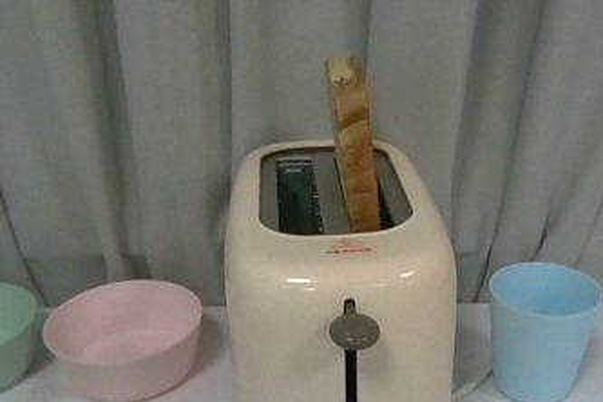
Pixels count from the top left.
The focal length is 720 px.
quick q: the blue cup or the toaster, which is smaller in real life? blue cup
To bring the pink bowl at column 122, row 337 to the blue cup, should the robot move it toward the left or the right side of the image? right
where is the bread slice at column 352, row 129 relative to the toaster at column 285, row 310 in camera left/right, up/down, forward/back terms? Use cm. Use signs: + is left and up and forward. (-3.6, 10.2, 4.3)
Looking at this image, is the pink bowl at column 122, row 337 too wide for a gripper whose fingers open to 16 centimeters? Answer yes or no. no
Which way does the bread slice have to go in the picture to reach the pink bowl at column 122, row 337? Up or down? down
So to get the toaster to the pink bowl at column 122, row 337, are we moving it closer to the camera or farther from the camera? farther
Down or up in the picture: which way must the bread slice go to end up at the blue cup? down
